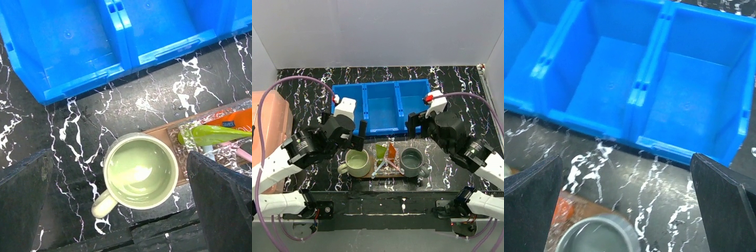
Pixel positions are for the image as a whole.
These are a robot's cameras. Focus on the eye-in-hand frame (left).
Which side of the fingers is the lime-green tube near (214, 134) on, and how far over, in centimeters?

Right 9.7cm

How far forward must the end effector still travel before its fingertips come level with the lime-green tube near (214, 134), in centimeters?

Approx. 6.3cm

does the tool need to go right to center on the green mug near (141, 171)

Yes

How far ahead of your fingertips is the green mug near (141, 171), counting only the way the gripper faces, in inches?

Approx. 3.7in

